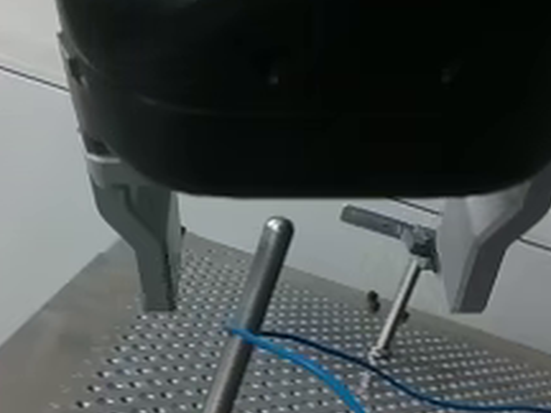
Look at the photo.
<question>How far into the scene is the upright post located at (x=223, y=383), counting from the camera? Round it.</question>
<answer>12 inches</answer>
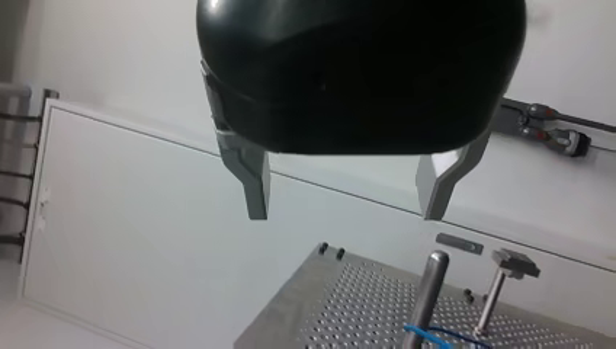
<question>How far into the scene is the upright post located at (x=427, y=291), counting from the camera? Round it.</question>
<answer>10 inches</answer>
